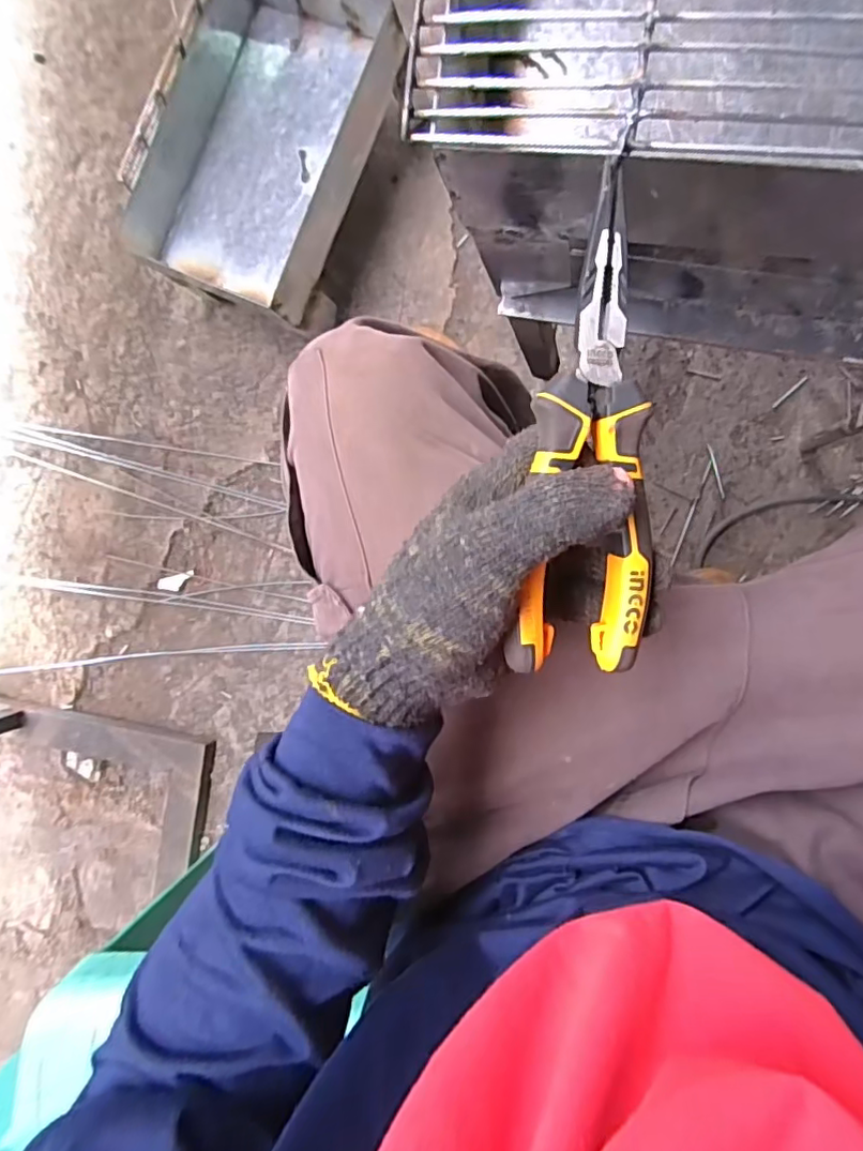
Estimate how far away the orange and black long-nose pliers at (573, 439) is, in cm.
24.8
